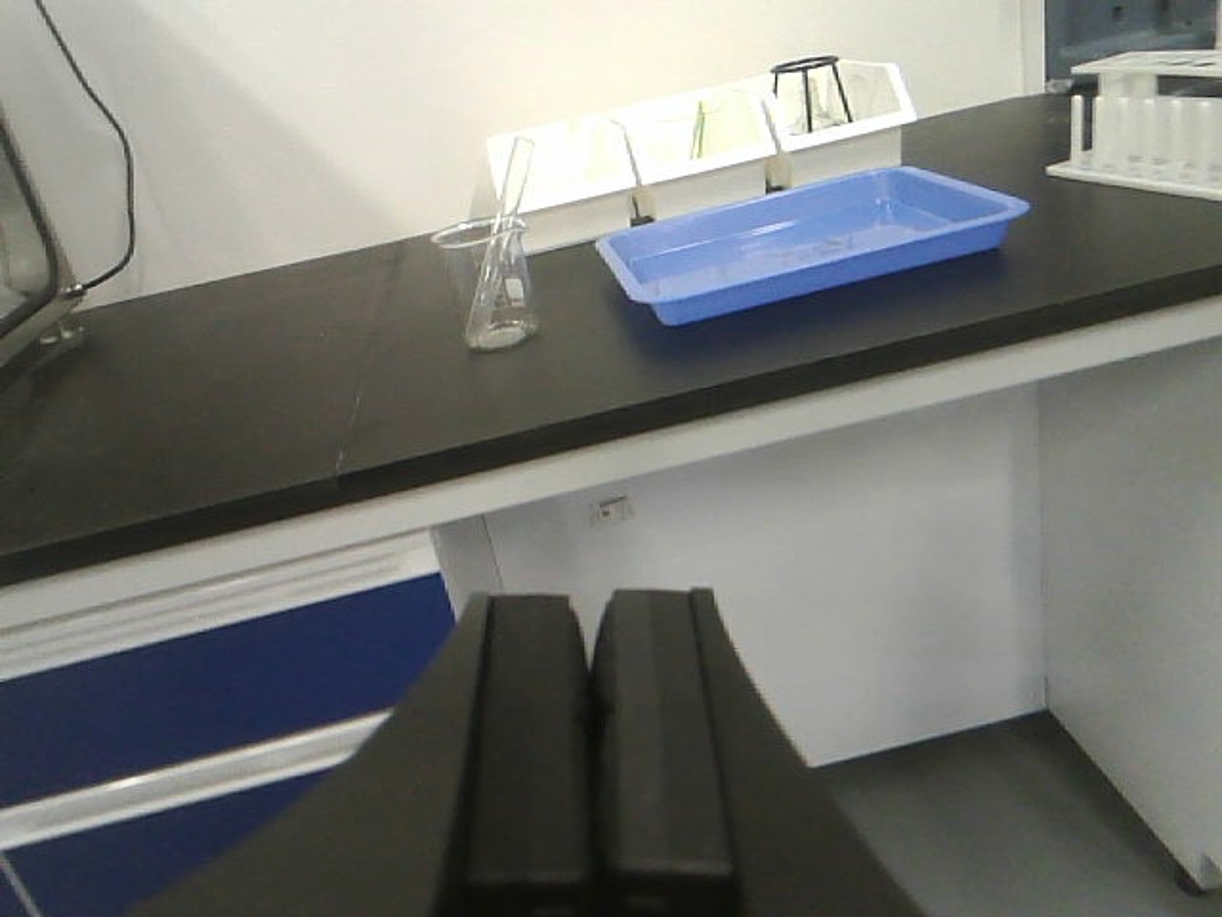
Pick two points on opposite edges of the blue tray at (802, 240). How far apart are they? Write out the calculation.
Actual size ≈ 32.3 cm
Endpoints: (624, 284), (994, 193)
Size in pixels = √((994 - 624)² + (284 - 193)²) = 381 px
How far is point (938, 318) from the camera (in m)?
0.66
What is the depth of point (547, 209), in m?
1.03
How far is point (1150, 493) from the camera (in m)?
0.92
